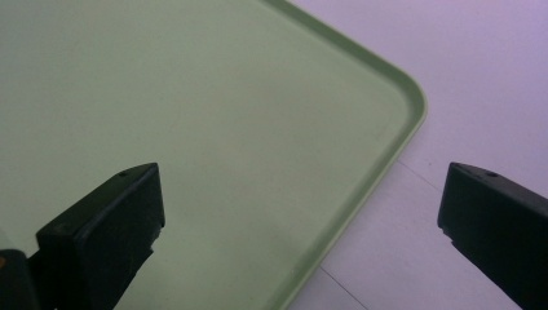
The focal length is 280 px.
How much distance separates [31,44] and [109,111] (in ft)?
0.31

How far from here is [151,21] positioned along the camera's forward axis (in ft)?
0.79

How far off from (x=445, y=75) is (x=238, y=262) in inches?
8.65

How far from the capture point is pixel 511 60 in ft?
0.80

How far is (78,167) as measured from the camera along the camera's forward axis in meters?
0.18

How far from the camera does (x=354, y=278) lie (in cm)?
16.3

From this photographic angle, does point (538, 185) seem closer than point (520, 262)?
No

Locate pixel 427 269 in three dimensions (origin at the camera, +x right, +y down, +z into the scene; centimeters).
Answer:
(9.3, 7.0, 16.9)

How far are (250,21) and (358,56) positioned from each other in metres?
0.10

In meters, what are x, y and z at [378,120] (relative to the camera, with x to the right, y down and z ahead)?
(0.077, -0.025, 0.207)

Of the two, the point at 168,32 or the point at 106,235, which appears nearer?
the point at 106,235

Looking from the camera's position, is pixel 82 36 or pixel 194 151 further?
pixel 82 36

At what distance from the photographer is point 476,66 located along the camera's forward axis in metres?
0.24

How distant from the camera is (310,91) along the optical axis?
8.49 inches

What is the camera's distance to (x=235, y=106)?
0.678 ft

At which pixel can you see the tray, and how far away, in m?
(193, 129), 0.196 m

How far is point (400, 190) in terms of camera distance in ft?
0.62

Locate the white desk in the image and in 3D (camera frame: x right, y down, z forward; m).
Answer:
(485, 78), at (0.178, -0.064, 0.234)

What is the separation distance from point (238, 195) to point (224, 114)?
62 mm
